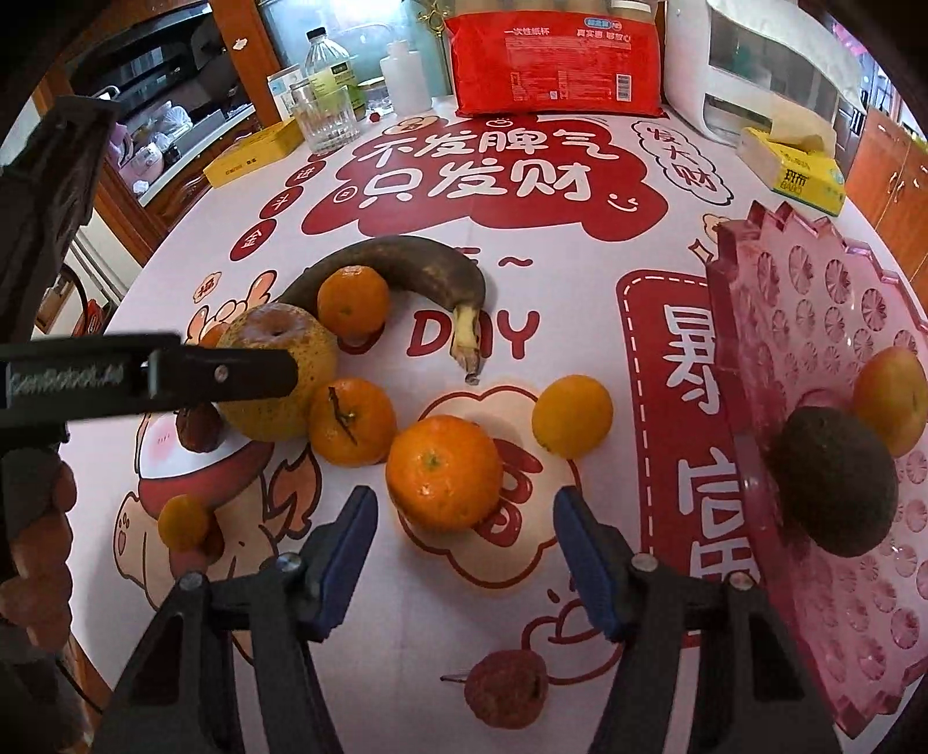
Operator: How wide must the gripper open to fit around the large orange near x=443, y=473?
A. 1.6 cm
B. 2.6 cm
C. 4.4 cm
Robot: C
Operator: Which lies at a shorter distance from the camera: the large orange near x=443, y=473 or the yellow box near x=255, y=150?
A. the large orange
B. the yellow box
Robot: A
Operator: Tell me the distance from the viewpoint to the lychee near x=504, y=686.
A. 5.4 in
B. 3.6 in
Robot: B
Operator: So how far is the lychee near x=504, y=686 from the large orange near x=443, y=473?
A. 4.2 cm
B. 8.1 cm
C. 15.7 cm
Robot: B
